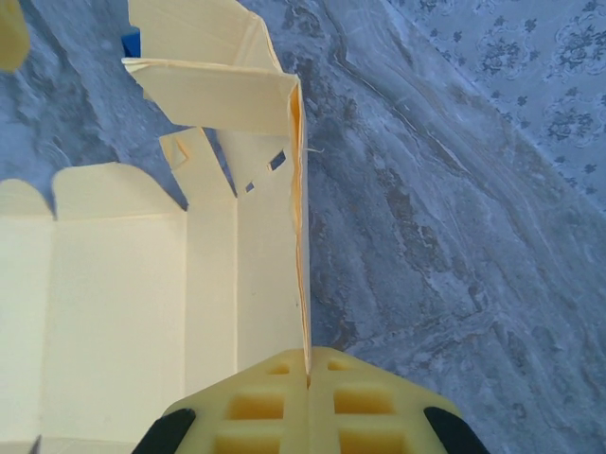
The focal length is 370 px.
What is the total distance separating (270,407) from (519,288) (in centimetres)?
38.2

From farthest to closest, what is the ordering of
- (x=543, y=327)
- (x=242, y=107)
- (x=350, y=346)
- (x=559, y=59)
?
(x=559, y=59) > (x=543, y=327) > (x=350, y=346) > (x=242, y=107)

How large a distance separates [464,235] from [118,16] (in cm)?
41.9

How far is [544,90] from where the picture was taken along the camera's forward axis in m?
0.433

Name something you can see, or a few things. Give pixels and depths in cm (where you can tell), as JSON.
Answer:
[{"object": "thin upright card panel", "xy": [270, 274]}, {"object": "tiny blue cube", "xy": [132, 43], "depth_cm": 33.3}]

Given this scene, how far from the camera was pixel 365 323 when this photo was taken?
32.4 centimetres

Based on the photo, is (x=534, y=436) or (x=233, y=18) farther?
(x=534, y=436)

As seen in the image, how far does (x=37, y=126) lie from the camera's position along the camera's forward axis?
311mm

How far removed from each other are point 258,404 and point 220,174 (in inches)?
6.14

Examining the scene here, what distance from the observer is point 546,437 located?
32.9cm

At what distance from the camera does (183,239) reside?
23.2 centimetres

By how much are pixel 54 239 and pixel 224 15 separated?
0.208 meters

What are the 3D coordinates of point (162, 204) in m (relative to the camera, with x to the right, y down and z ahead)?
(-0.092, -0.015, 0.238)

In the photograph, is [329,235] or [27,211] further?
[329,235]

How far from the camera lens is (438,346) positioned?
33.4 cm

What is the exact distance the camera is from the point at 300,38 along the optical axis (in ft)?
1.386

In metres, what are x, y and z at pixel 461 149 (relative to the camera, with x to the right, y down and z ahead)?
(0.182, -0.090, 0.426)

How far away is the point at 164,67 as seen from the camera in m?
0.088
